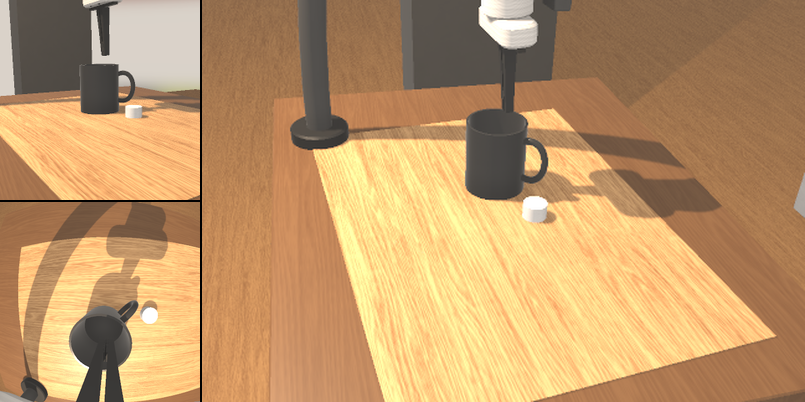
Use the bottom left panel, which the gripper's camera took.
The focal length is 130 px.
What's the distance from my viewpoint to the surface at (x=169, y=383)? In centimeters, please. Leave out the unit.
26.0

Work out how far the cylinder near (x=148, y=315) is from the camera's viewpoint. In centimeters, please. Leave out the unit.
23.2

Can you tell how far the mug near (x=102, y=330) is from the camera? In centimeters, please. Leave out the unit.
25.9

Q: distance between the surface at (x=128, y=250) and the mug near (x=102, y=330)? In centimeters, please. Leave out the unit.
17.9

